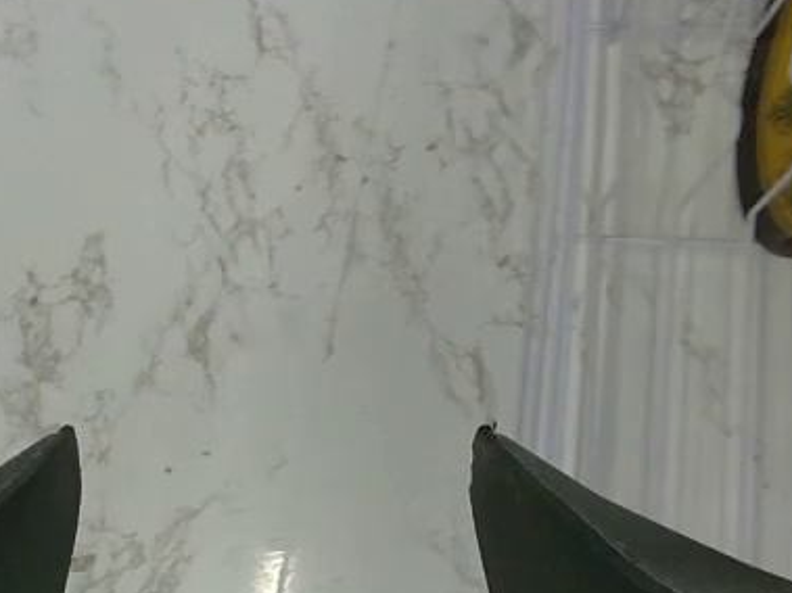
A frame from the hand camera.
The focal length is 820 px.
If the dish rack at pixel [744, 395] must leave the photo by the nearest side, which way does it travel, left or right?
right
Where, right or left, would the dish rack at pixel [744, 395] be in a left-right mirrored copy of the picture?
left
